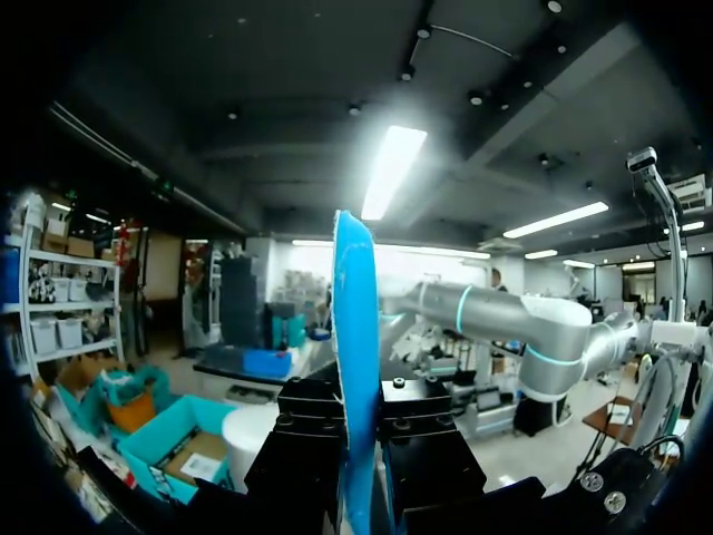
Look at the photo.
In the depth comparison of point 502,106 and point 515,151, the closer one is point 502,106.
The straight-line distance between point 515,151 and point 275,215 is 466 centimeters.
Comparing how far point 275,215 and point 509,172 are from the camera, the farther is point 275,215.
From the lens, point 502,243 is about 446 centimeters away.
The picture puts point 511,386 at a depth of 183 centimeters.
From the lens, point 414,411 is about 8 centimeters away.
